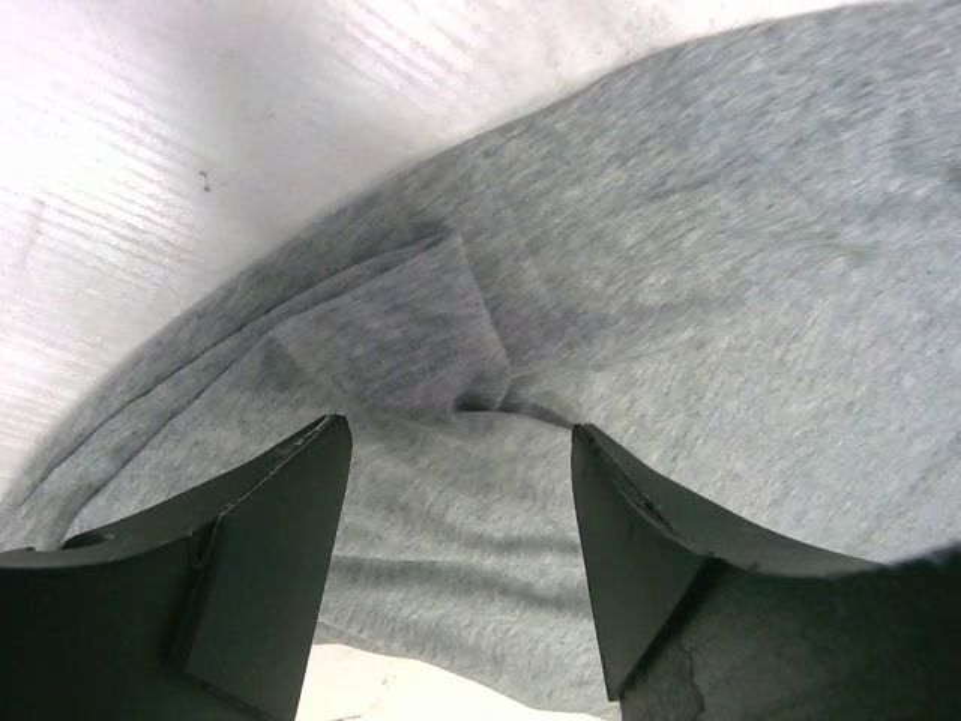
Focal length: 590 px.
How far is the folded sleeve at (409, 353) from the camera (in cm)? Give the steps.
Actual size ≈ 4.1 cm
Edges: (342, 390), (487, 312)
Size in pixels = sqrt((487 - 342)^2 + (390 - 312)^2) = 165 px
Depth = focal length * actual size / size in pixels = 590 * 4.1 / 165 = 14.7 cm
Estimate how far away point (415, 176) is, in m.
0.141
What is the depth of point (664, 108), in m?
0.149
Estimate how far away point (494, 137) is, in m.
0.141
